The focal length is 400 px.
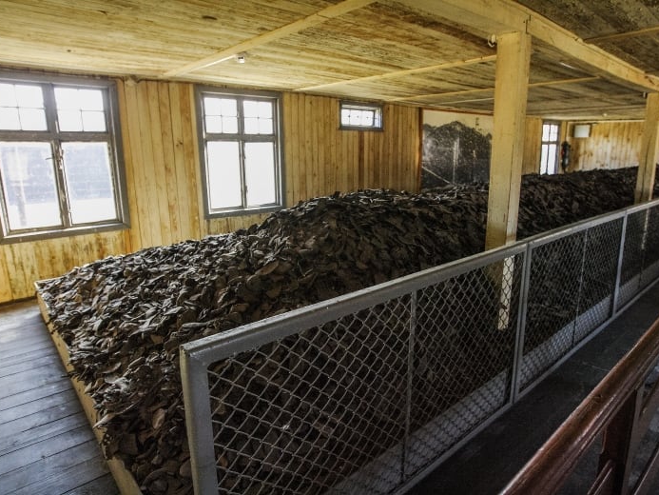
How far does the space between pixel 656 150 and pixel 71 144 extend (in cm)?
808

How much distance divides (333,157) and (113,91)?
381 cm

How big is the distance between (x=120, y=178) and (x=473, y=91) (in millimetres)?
5463

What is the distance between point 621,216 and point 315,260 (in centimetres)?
281

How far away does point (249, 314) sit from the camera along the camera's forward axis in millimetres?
2509

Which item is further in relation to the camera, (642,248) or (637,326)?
(642,248)

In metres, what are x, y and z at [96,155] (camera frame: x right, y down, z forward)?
(-3.03, -1.20, 5.26)

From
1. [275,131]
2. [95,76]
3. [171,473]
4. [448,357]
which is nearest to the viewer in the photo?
[171,473]

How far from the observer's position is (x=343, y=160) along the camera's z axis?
25.8 feet

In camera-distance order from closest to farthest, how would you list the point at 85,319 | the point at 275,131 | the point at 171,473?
1. the point at 171,473
2. the point at 85,319
3. the point at 275,131

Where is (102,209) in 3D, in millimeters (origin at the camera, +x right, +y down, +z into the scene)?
(-3040, -504, 5402)

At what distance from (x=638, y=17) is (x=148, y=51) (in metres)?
4.21

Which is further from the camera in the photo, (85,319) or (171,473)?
(85,319)

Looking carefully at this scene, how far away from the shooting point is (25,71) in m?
4.59

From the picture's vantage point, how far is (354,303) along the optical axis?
1495 millimetres

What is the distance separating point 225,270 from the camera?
2984mm

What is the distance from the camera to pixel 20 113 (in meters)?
4.69

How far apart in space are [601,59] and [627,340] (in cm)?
262

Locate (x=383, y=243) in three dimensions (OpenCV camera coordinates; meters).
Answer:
(0.42, -0.03, 3.02)

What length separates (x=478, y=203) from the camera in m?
4.10

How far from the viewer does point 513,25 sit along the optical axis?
2.53 meters

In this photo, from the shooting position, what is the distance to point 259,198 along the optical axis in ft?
22.7

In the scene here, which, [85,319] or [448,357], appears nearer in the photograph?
[448,357]
